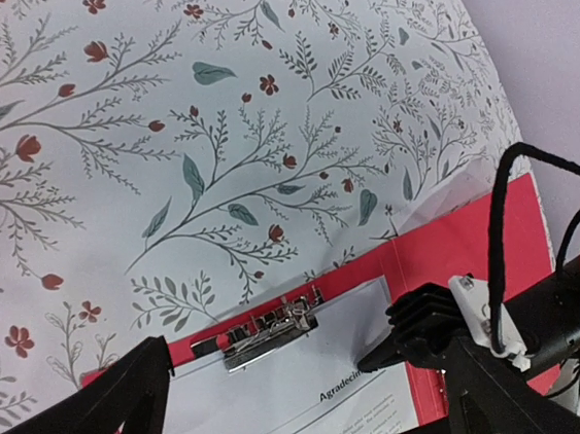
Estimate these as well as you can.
depth at the clip seen at <259, 331> (inches):
8.1
the clip seen at <259, 331> left or right of hand:
left
